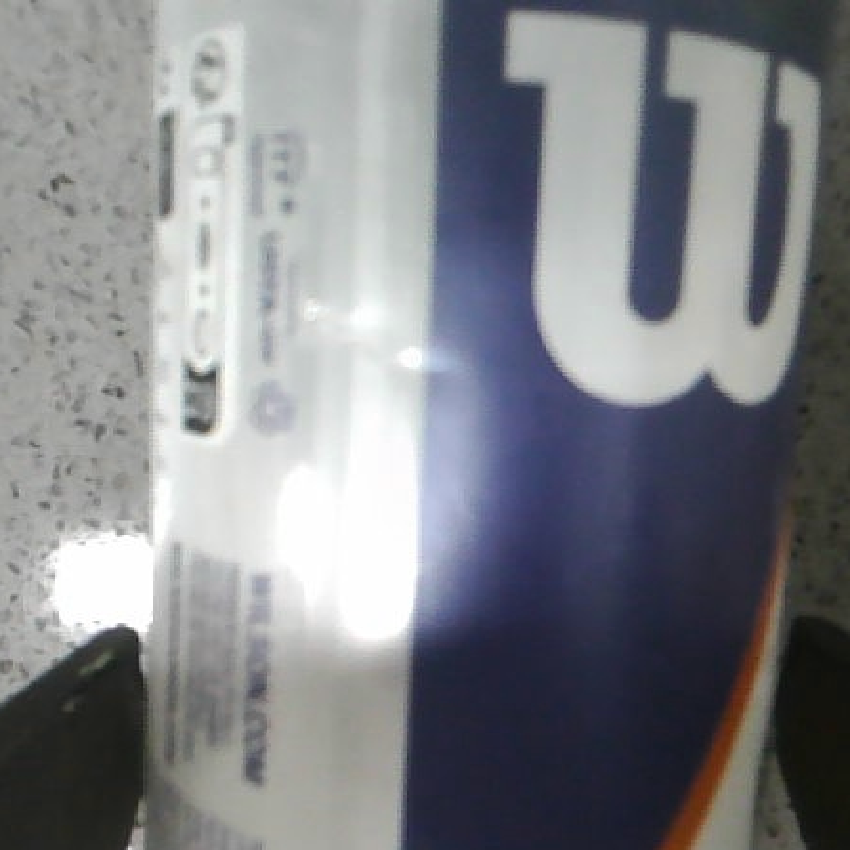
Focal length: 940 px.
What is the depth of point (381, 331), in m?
0.080
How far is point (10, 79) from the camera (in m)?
0.154
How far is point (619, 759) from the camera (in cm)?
8.5
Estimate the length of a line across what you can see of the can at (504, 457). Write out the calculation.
True size ≈ 6.4 cm
Edges: (153, 454), (787, 461)
Size in pixels = √((787 − 153)² + (461 − 454)²) = 634 px
